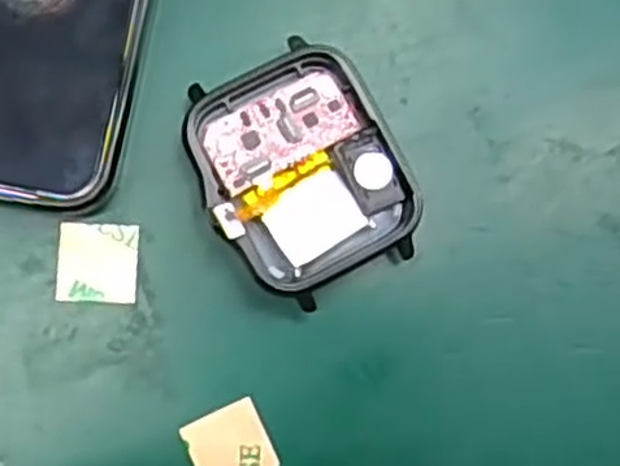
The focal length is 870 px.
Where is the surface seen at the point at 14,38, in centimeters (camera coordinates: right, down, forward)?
(-5.5, -3.7, 16.5)

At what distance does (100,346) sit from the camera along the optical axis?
17.2cm

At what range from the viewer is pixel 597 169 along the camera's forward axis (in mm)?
188

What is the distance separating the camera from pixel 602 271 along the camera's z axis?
0.608ft

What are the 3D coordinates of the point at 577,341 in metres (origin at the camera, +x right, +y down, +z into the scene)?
(0.057, 0.023, 0.184)

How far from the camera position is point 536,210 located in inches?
7.30

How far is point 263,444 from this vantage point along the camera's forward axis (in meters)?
0.174

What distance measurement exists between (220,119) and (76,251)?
0.039 metres

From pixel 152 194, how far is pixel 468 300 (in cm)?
6.9

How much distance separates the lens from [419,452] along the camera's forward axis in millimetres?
179

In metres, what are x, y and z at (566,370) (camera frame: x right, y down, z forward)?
(0.054, 0.029, 0.182)

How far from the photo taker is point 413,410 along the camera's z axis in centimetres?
18.0

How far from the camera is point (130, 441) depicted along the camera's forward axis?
17.1 centimetres

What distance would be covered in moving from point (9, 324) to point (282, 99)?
0.226 ft

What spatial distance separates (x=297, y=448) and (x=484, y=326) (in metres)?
0.046

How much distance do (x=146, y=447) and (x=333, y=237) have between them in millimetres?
55

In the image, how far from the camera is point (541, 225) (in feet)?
0.607

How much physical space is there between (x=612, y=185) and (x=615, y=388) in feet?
0.143
